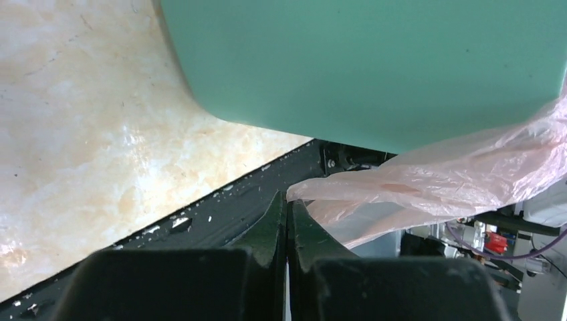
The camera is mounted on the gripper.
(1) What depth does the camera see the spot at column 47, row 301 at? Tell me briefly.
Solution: Somewhere near 21 cm.
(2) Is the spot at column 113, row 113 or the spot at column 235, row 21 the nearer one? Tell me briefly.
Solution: Going with the spot at column 235, row 21.
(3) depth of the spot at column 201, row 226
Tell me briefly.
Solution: About 30 cm.
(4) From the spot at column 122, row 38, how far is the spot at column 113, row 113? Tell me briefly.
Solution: Looks like 6 cm.
